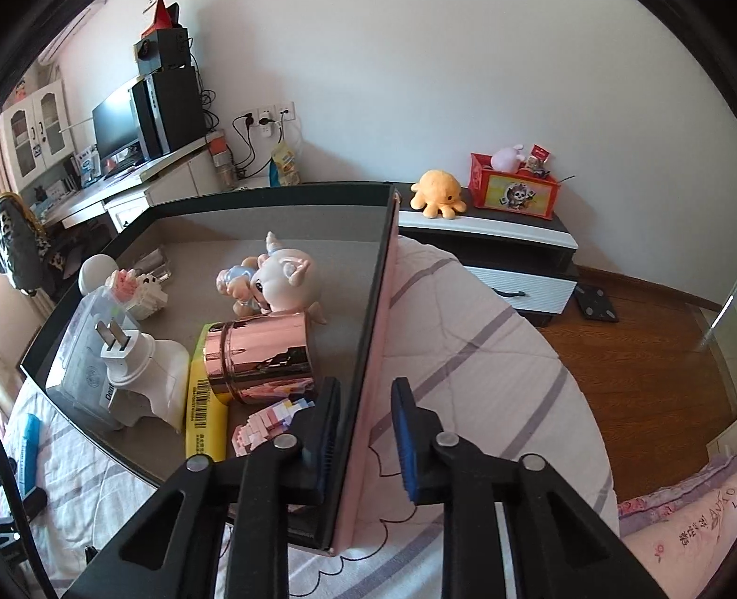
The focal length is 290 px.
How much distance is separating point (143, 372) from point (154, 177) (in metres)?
1.06

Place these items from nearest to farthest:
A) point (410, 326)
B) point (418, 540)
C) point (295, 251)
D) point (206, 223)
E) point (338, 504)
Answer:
point (338, 504), point (418, 540), point (295, 251), point (410, 326), point (206, 223)

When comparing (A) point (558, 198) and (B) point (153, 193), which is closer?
(B) point (153, 193)

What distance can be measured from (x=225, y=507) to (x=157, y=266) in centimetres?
25.6

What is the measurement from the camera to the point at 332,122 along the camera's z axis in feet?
3.38

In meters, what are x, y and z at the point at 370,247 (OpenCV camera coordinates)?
(0.001, -0.046, 0.251)

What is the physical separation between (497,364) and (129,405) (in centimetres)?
22.8

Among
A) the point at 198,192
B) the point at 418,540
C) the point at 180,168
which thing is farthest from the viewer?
the point at 198,192

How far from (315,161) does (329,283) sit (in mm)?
1135

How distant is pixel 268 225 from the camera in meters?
0.26

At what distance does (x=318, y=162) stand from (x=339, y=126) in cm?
19.4

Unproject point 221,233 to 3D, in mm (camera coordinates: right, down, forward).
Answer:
(-153, -71, 270)

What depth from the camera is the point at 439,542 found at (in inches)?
3.60

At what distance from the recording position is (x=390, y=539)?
0.313 ft

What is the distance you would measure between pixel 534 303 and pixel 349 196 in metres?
1.05

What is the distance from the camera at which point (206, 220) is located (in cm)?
26.1

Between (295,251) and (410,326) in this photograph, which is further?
(410,326)

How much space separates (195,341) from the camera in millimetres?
179

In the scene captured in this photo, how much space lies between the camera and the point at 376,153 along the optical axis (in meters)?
1.11

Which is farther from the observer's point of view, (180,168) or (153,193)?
(180,168)

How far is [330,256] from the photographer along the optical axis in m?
0.24

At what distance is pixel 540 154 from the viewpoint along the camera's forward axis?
0.94m

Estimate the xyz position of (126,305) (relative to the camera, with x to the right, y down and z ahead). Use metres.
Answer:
(-0.180, 0.002, 0.159)
